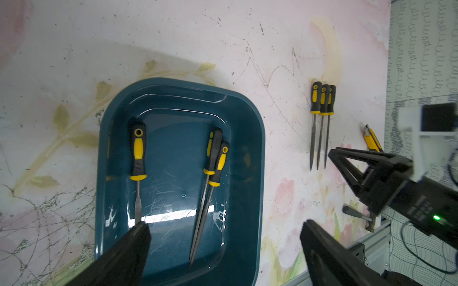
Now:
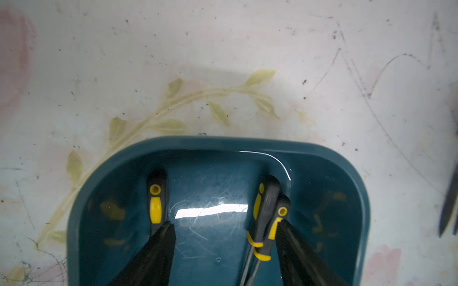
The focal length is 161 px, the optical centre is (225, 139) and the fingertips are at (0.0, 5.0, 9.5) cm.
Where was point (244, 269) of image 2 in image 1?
[203, 195]
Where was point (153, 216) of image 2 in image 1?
[136, 153]
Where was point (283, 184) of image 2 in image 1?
[225, 135]
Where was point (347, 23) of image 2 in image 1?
[253, 44]
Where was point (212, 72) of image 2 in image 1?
[176, 59]
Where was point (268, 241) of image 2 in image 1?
[217, 171]
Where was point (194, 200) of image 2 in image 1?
[165, 147]
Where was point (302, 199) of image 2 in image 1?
[236, 142]
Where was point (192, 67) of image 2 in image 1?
[162, 53]
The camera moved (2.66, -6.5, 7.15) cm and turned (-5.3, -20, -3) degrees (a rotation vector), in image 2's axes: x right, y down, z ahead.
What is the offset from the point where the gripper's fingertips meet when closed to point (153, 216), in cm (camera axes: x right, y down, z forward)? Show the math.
In image 1: (136, 153)
Lens distortion: small
With the camera's turn undone = (136, 153) rotated by (5.3, 20, 3) degrees = (200, 134)
Disparity in y = 134 - 216 = -82 px
Pixels from centre = 134 - 139 = -5 px
Depth = (focal length * move down - pixels from centre * move ahead) / disparity = (161 * (-6.5) - (-5) * 7.15) / (-82) = (-1046.5 - (-35.75)) / (-82) = -1010.75 / (-82) = 12.3 cm
Right of the camera: about -5.5 cm
Down from the camera: about 5.5 cm
Offset = (right, down, depth) - fingertips = (-5.5, 5.5, 12.3) - (0.0, 5.0, 9.5) = (-5.5, 0.5, 2.8) cm
Is that point where the fingertips would close? no
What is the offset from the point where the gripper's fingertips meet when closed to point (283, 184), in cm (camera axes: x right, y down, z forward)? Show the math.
In image 1: (225, 135)
Lens distortion: small
With the camera's turn undone = (225, 135) rotated by (5.3, 20, 3) degrees = (284, 121)
Disparity in y = 121 - 184 = -63 px
Pixels from centre = 121 - 139 = -18 px
Depth = (focal length * move down - pixels from centre * move ahead) / disparity = (161 * (-6.5) - (-18) * 7.15) / (-63) = (-1046.5 - (-128.7)) / (-63) = -917.8 / (-63) = 14.6 cm
Right of the camera: about 5.3 cm
Down from the camera: about 3.8 cm
Offset = (right, down, depth) - fingertips = (5.3, 3.8, 14.6) - (0.0, 5.0, 9.5) = (5.3, -1.2, 5.1) cm
Is that point where the fingertips would close? no
